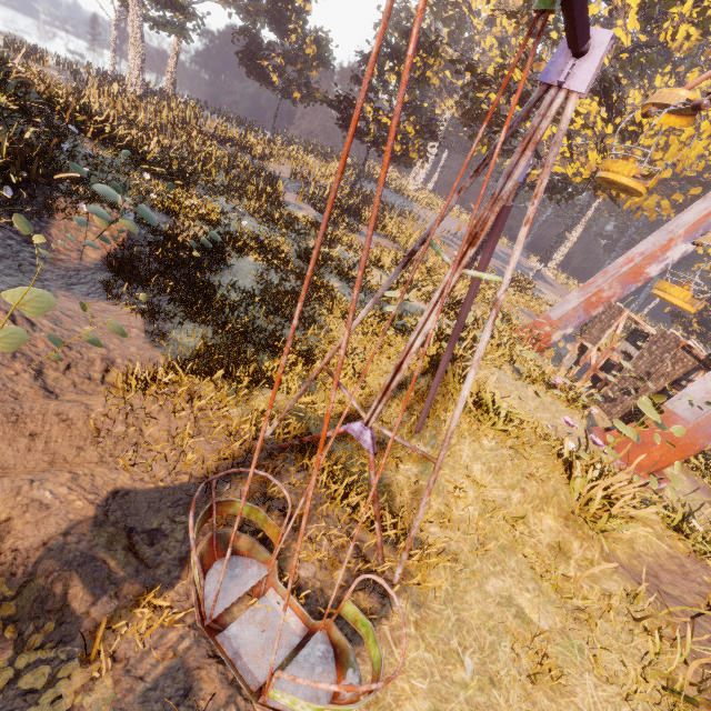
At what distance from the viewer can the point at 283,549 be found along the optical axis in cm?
486

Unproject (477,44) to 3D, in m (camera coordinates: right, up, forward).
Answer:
(17.15, 43.78, 50.12)

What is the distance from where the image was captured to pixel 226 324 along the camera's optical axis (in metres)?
9.30

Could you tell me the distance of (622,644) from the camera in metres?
5.32

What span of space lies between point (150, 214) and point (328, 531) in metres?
8.49

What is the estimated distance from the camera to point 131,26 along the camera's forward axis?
26312 mm

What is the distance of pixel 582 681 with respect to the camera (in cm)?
485

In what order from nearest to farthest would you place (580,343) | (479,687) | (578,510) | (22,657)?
1. (22,657)
2. (479,687)
3. (578,510)
4. (580,343)

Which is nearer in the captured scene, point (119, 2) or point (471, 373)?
point (471, 373)

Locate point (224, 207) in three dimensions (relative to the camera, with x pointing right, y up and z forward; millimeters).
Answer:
(-6007, 6825, 16359)

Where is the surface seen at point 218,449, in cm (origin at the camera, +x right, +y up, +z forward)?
(-206, -141, 535)

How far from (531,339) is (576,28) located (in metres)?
17.6

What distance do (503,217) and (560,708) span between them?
6056mm

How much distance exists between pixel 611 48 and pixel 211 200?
23.3 meters

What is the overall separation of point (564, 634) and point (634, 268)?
16.9 metres

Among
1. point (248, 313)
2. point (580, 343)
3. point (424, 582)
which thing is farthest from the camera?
point (580, 343)

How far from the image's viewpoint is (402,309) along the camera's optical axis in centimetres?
1484

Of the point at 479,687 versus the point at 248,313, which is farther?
the point at 248,313

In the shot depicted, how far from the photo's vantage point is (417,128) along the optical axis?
23.8 m

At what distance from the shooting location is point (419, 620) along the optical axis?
475cm

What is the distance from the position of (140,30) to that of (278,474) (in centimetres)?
3672

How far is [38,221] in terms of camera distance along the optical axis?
353 inches
